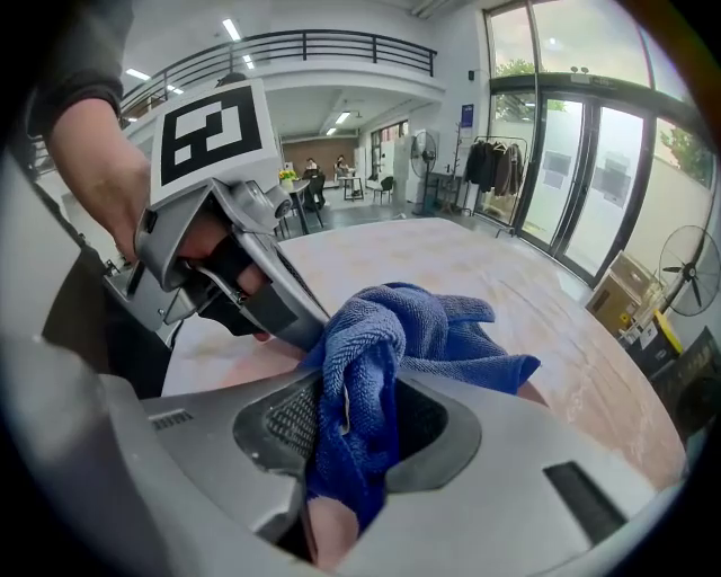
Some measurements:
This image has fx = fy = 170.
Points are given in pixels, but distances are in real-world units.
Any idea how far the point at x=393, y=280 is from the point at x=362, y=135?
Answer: 625.5 cm
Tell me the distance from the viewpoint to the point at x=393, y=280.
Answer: 23.6 cm
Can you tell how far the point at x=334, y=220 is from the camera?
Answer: 296.4 cm
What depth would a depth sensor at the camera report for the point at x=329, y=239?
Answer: 33.6 cm
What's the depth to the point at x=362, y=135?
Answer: 436.6 cm
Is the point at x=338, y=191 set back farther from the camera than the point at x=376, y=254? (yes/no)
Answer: yes
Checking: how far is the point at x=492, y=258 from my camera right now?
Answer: 27.9 cm
